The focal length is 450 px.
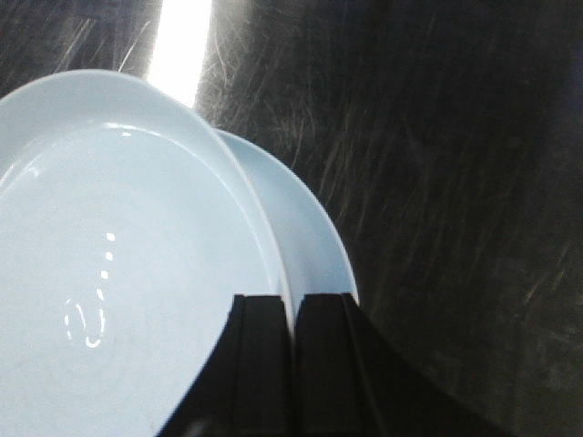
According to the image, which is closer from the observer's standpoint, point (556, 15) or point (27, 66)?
point (556, 15)

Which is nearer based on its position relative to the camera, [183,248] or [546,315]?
[183,248]

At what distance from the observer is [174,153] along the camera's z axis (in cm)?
15.0

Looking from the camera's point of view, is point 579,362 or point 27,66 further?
point 27,66

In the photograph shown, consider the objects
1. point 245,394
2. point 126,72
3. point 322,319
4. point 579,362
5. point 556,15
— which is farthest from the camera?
point 126,72

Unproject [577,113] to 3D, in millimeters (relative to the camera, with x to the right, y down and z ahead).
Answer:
(132, -41, 210)

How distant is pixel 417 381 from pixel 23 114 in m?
0.150

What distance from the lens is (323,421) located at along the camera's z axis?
2.84 inches

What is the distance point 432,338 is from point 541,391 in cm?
4.5

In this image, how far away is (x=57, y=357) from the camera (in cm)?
15.3

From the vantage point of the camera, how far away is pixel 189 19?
25.2 cm

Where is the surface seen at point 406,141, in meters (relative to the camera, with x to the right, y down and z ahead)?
(0.056, -0.029, 0.217)

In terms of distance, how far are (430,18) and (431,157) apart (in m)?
0.075

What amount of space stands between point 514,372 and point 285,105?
15.7 centimetres

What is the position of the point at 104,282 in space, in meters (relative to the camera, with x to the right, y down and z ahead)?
(-0.063, 0.027, 0.154)

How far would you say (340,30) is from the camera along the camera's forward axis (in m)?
0.237

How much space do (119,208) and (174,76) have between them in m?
0.115

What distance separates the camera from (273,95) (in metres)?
0.231

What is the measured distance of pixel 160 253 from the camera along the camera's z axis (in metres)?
0.151

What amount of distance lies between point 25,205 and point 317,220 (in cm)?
11.6

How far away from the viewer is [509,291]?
0.630ft

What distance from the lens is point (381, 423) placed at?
2.59 inches

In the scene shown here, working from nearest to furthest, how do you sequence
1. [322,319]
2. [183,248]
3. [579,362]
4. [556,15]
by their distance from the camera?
[322,319] → [183,248] → [579,362] → [556,15]
